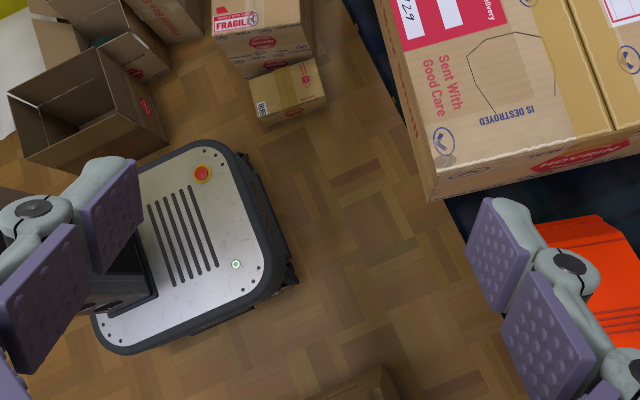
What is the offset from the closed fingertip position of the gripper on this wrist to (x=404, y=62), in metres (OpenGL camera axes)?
(0.071, 0.112, -0.207)

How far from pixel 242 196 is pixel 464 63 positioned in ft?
2.434

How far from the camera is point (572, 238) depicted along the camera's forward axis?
0.349 meters

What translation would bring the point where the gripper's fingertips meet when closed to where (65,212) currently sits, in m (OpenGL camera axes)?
(-0.058, -0.001, 0.035)

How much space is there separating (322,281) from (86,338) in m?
0.719

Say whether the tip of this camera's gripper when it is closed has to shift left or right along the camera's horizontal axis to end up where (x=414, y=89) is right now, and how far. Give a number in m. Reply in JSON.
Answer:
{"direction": "right", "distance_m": 0.075}

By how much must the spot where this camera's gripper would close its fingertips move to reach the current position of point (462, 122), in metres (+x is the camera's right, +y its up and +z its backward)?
(0.108, 0.059, -0.180)

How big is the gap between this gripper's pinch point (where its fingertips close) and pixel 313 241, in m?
1.074

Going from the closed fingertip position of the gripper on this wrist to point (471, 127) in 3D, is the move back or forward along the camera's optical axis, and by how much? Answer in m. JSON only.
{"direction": "forward", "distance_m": 0.178}

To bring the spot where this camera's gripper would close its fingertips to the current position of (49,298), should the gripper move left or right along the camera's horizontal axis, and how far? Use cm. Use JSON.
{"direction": "left", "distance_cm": 5.6}

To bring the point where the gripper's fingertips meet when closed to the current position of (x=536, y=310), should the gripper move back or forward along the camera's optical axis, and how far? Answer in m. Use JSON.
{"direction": "back", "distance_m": 0.040}

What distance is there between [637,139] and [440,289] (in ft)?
2.747

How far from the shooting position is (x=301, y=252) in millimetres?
1208

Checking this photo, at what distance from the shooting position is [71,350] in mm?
1276

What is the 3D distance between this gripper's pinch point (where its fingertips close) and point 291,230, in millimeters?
1091

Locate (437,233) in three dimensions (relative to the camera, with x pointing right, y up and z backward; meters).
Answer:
(0.311, -0.089, -1.154)

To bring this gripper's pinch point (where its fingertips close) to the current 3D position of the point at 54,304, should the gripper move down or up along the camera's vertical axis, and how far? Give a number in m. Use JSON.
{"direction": "down", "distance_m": 0.021}

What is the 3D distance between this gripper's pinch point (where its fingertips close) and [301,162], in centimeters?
112.2

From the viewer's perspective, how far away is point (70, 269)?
102 mm

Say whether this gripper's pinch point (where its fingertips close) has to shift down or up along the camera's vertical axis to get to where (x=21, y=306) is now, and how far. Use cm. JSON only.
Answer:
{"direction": "down", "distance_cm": 1.9}
